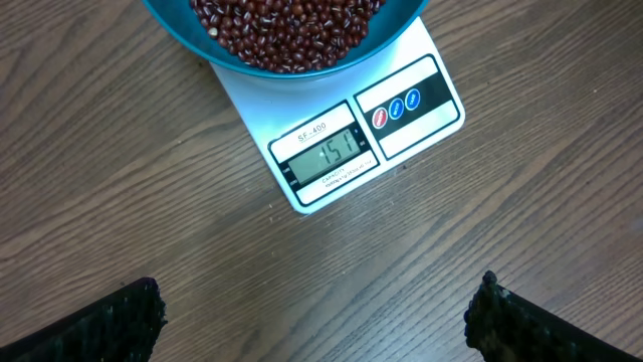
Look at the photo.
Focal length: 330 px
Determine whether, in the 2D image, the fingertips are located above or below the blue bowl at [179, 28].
Below.
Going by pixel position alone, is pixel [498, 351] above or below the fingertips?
Below.
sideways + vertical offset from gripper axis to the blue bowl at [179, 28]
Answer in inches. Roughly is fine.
3 to the left; 3 up
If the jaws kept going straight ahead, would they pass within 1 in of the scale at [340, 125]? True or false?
True.
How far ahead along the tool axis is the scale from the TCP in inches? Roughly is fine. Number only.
6
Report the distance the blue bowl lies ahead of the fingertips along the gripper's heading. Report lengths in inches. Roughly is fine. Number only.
5
